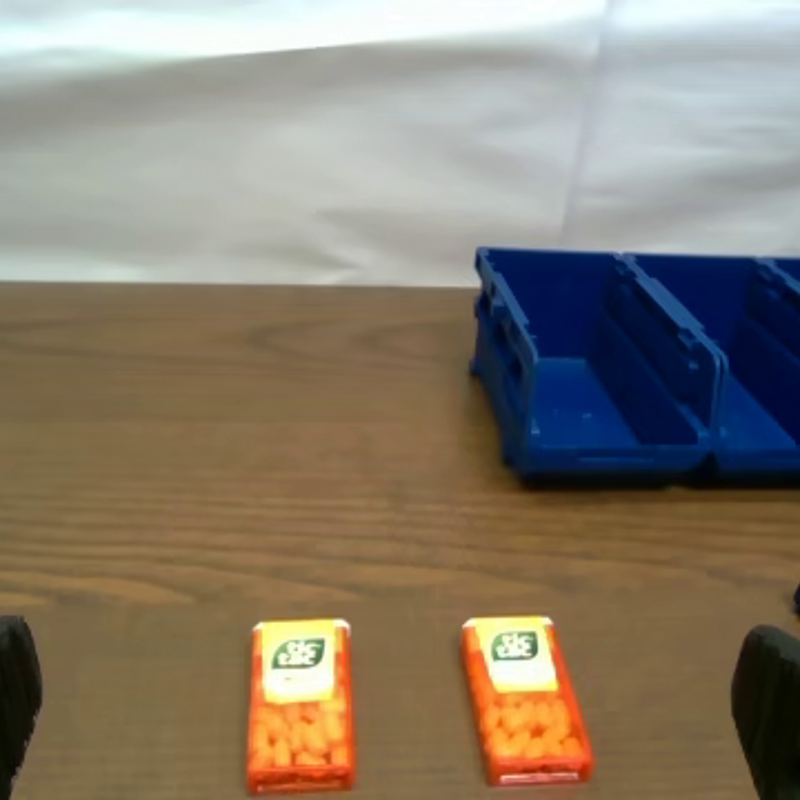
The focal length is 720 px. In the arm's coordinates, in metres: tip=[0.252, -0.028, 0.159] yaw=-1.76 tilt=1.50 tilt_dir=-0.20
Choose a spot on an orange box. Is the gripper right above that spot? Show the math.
Orange box: at (523, 690)
Where the gripper would land: below the picture
Gap right in the picture ≈ 0.059 m
Gap up in the picture ≈ 0.117 m
Picture right, in the arm's axes = (cos(yaw), sin(yaw)) = (cos(-1.76), sin(-1.76)) = (-0.188, -0.982)
Picture up, in the arm's axes = (-sin(yaw), cos(yaw)) = (0.982, -0.188)
Move = gap right × picture right + gap up × picture up = 0.059 × (-0.188, -0.982) + 0.117 × (0.982, -0.188) = (0.104, -0.080) m
Goal = tip + move = (0.252, -0.028) + (0.104, -0.080) = (0.356, -0.108) m
Length of the move = √(0.104² + (-0.080)²) = 0.131 m
Lined up (within 0.02 m)? 0.131 ≥ 0.02, so no
